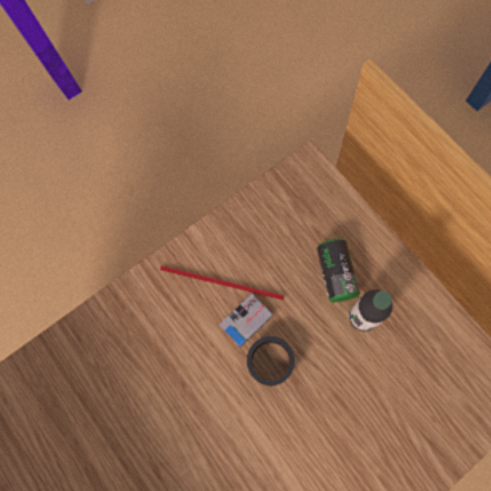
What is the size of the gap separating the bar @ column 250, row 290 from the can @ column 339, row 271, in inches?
3.5
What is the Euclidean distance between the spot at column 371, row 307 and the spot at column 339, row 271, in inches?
5.5
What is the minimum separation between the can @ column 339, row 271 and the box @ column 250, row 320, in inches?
4.7
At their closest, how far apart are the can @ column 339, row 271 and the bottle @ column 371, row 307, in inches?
0.4
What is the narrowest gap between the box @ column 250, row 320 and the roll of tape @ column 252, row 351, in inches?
0.7
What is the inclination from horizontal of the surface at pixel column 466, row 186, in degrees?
90
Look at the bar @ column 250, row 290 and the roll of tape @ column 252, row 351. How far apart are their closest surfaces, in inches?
3.3
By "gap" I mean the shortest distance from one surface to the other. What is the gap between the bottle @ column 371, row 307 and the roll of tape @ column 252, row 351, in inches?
5.4
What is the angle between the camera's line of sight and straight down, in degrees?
18
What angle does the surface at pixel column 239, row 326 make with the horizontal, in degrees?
0
